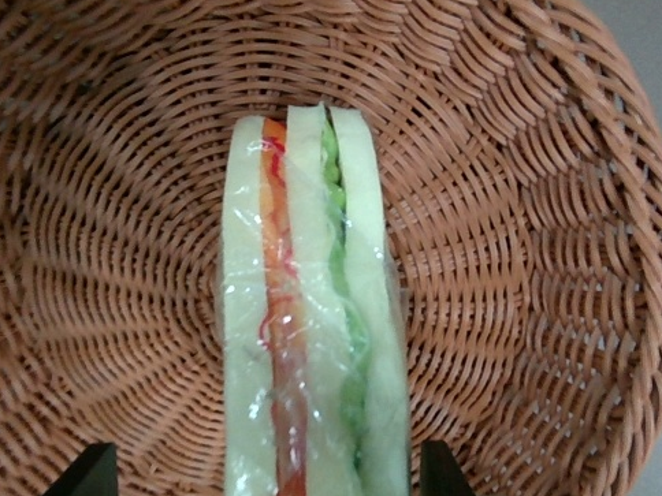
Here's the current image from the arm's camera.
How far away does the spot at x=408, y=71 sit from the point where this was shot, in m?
0.201 m
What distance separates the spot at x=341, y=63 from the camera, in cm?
20.1 cm
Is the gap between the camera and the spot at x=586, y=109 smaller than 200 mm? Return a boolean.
true
